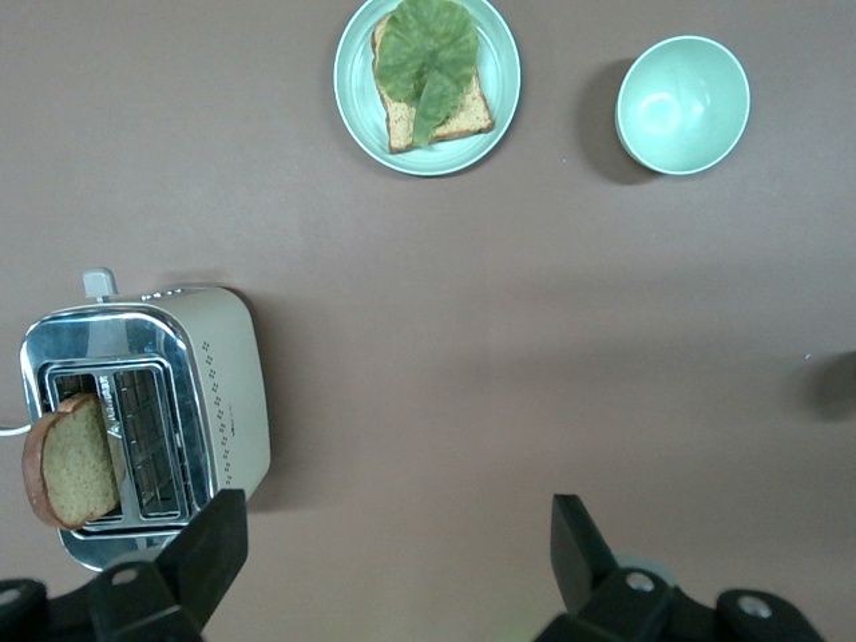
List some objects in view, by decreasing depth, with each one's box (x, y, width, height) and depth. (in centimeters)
1. mint green bowl: [615, 35, 135, 140], 56.5 cm
2. mint green plate: [334, 0, 188, 177], 56.3 cm
3. bread slice: [370, 13, 125, 139], 55.7 cm
4. green lettuce leaf: [376, 0, 101, 147], 54.0 cm
5. silver toaster: [20, 269, 250, 301], 44.4 cm
6. bread slice: [23, 393, 96, 137], 42.4 cm

